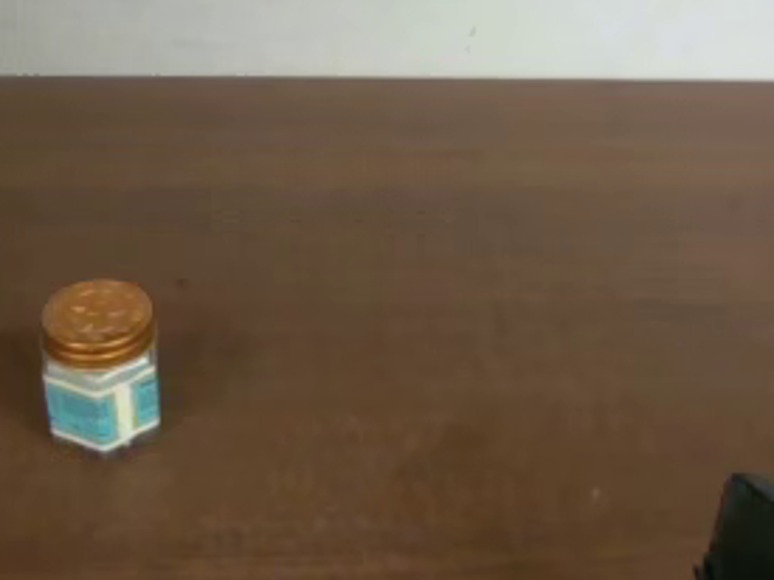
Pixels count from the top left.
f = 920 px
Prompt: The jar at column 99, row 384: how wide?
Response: 4 cm

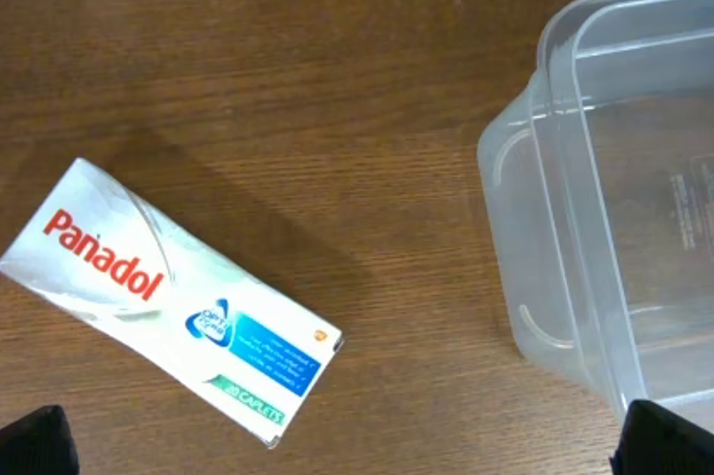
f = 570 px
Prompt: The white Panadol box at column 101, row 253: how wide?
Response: 4 cm

